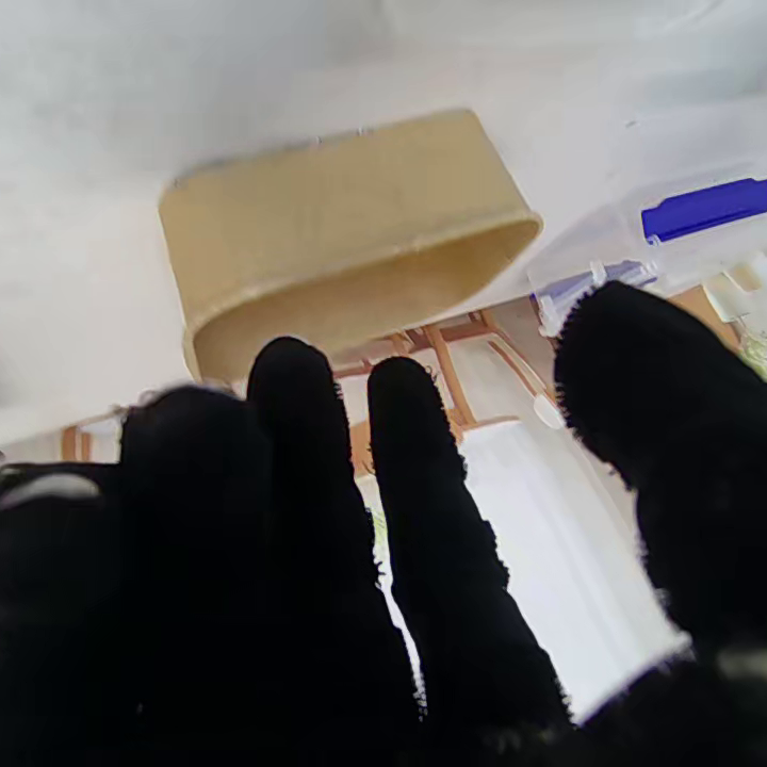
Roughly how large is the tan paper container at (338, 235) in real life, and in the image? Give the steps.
True size ≈ 14.3 cm
Opposite edges: (178, 286), (516, 190)
Size in the image = √((516 − 178)² + (286 − 190)²) = 351 px
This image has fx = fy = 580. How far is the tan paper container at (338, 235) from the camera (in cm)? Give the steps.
Distance = focal length × true size ÷ size in the image = 580 × 14.3 ÷ 351 = 23.6 cm
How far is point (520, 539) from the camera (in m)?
0.613
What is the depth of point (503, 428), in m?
0.675
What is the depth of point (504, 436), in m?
0.669
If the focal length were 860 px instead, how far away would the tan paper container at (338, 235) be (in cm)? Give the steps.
Distance = focal length × true size ÷ size in the image = 860 × 14.3 ÷ 351 = 35.0 cm
